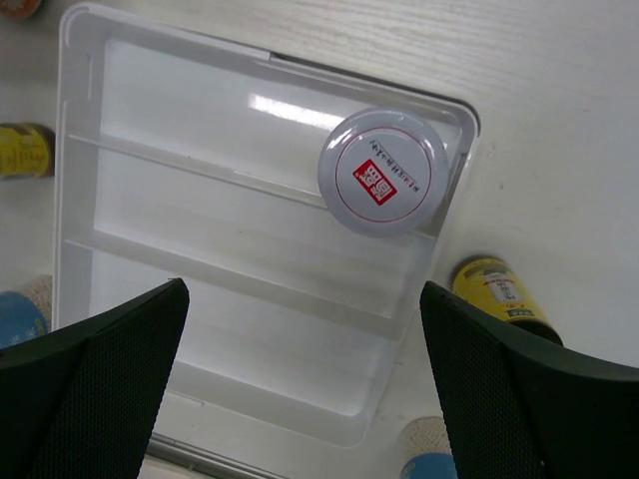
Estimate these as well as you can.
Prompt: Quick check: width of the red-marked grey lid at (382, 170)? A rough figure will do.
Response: 60 millimeters.

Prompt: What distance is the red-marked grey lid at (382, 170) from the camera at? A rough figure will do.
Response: 183 millimeters.

